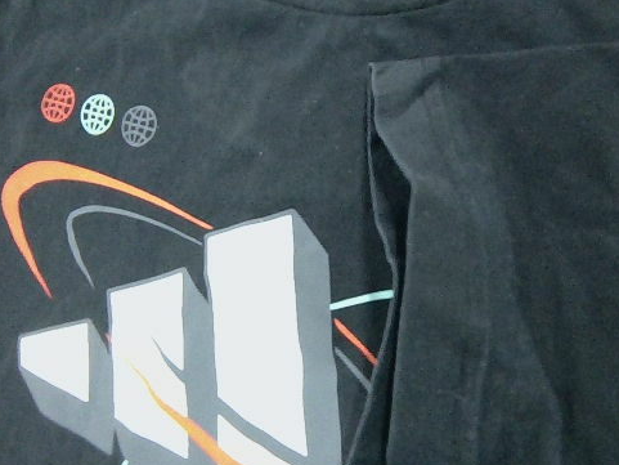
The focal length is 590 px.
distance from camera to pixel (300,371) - 21cm
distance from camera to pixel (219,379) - 22cm
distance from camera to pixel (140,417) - 24cm
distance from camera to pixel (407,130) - 20cm
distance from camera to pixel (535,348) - 18cm
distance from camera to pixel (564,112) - 19cm
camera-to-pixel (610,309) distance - 17cm
